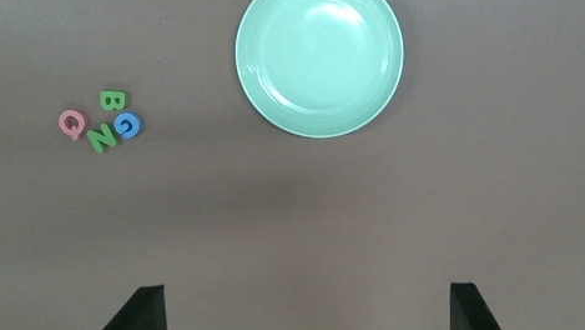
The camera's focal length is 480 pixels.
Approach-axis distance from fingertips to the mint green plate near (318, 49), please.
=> 17.3 in
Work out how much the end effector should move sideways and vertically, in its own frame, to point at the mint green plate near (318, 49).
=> 0.4 in left, then 3.6 in up
